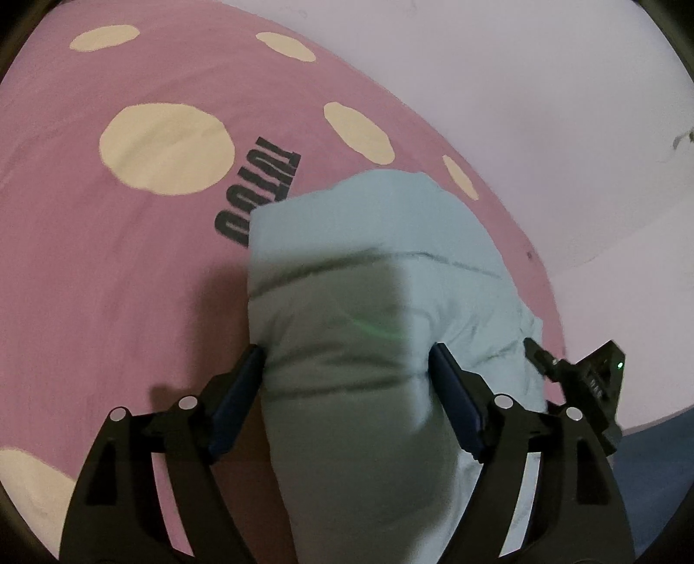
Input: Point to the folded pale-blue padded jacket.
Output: <373, 278>
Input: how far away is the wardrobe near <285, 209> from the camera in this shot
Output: No wardrobe in view
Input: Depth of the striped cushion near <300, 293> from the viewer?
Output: Not visible
